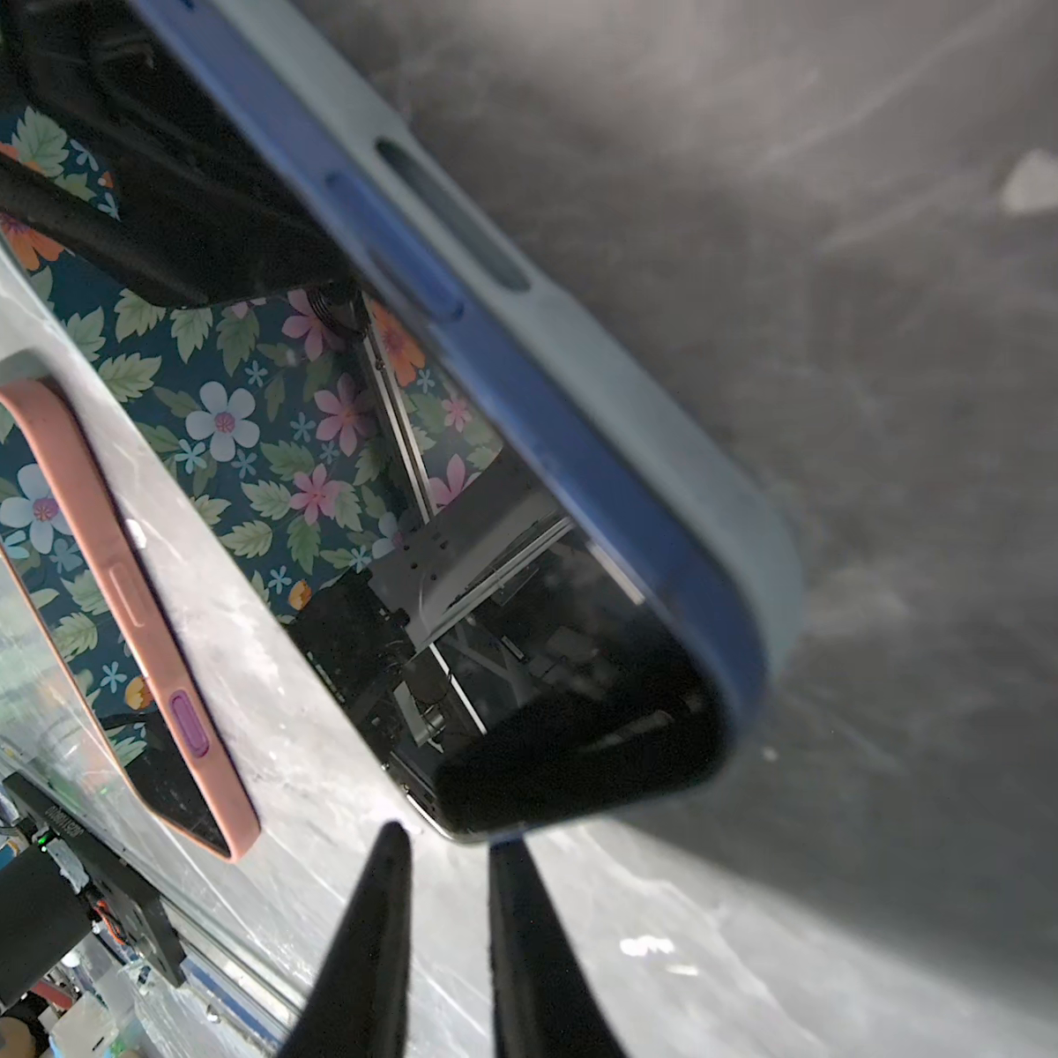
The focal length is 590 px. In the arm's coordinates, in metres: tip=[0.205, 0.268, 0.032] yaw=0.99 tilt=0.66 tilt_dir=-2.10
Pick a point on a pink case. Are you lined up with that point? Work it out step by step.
Pink case: pixel (48, 424)
Going straight down, the gripper lands at: (500, 763)
Gap right in the image ~ -0.126 m
Gap up in the image ~ 0.037 m
Image right, in the arm's axes = (cos(yaw), sin(yaw)) = (cos(0.99), sin(0.99)) = (0.549, 0.836)
Image up, in the arm's axes = (-sin(yaw), cos(yaw)) = (-0.836, 0.549)
Move = gap right * image right + gap up * image up = -0.126 * (0.549, 0.836) + 0.037 * (-0.836, 0.549) = (-0.100, -0.085) m
Target = tip + move = (0.205, 0.268) + (-0.100, -0.085) = (0.105, 0.183) m
Length of the move = sqrt((-0.100)**2 + (-0.085)**2) = 0.131 m
Lined up (within 0.02 m)? 0.131 >= 0.02, so no
